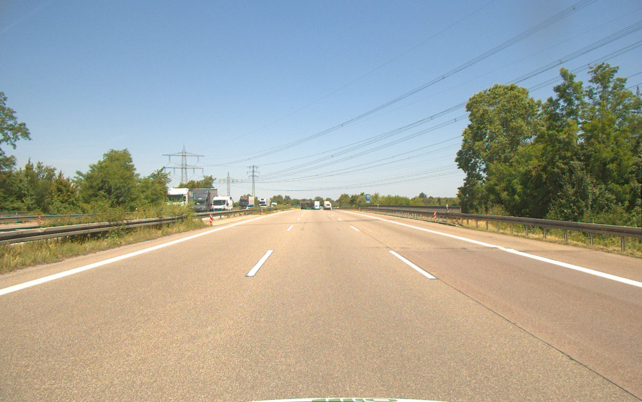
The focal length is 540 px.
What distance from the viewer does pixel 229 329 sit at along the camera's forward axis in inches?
258

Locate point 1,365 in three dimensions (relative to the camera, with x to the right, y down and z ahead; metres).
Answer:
(-3.06, 1.50, 5.08)

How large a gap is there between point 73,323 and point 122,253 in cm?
969

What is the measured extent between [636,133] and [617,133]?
4264mm

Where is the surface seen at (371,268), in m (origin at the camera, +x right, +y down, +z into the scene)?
(1.07, 1.58, 12.68)

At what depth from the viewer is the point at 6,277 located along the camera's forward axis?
11.0 m

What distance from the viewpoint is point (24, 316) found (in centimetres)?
723

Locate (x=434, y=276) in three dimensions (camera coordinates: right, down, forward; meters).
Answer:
(2.27, 1.57, 11.31)

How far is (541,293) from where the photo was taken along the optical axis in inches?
366

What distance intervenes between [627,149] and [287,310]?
2738 cm

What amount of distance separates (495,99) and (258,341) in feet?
186

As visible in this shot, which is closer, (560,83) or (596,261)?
(596,261)

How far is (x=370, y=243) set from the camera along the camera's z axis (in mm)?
20293

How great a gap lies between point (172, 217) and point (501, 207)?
2347 cm

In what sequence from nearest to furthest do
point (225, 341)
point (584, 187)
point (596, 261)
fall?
1. point (225, 341)
2. point (596, 261)
3. point (584, 187)

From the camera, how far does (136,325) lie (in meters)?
6.64

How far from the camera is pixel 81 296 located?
882 cm

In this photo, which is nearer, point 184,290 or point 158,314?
point 158,314

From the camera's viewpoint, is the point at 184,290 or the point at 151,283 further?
the point at 151,283

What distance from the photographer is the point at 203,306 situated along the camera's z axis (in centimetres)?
793

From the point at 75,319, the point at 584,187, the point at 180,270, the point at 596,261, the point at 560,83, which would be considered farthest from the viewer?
the point at 560,83

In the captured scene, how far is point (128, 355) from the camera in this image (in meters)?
5.40

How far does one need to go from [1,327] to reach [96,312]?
1.23m
